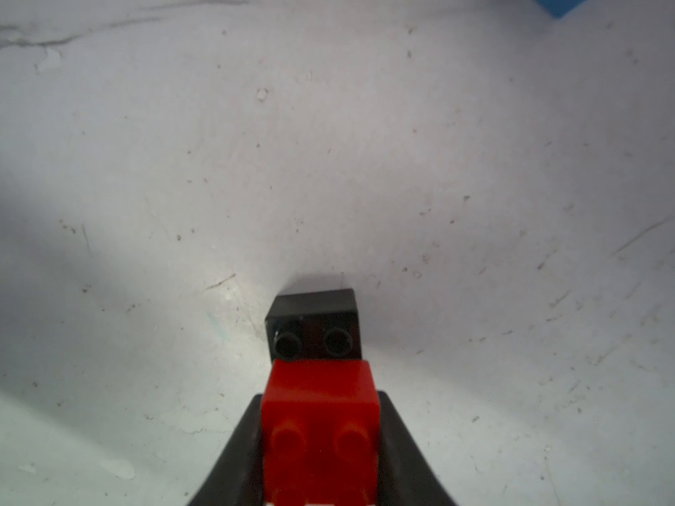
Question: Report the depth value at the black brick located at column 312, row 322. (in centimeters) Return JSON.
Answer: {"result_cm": 9.4}

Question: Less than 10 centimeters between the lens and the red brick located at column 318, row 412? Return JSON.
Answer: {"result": true}

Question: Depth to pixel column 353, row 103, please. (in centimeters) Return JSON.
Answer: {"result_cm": 9.5}

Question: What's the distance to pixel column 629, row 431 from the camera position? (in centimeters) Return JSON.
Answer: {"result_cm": 13.0}

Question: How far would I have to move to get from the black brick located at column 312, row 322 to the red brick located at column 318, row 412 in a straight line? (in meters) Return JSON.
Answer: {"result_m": 0.025}

